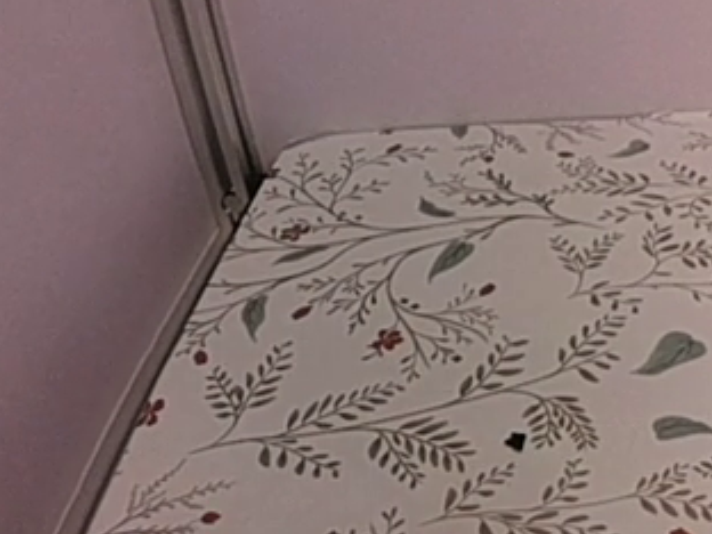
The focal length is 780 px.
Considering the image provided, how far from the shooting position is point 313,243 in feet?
1.320

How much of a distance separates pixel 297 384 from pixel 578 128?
0.240m

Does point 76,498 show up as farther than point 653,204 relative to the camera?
No

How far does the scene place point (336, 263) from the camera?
384 mm

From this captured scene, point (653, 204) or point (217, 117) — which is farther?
point (217, 117)

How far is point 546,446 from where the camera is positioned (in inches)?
10.49

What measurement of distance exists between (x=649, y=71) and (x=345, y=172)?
0.190 m

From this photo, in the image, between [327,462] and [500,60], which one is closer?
[327,462]

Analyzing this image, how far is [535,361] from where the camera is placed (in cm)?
30.1

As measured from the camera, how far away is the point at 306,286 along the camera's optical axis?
1.226ft

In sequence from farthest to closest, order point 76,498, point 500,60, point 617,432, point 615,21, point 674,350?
point 500,60 > point 615,21 > point 76,498 > point 674,350 > point 617,432

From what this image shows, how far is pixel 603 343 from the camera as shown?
301mm

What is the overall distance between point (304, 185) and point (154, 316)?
11.5cm

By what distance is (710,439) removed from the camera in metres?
0.250

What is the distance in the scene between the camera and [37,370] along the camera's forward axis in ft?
1.054

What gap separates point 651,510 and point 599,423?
43 mm

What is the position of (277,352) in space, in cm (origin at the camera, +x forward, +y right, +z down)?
(33.8, -3.5, 3.7)

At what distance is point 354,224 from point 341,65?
120mm

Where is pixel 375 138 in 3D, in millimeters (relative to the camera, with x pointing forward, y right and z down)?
(484, 11, -80)

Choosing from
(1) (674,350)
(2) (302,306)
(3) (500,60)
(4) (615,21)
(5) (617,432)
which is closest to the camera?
(5) (617,432)

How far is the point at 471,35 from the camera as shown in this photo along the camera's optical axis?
1.446 feet

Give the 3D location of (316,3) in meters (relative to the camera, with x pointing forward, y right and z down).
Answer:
(0.449, -0.027, -0.157)

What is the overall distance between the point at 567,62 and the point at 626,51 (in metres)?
0.036
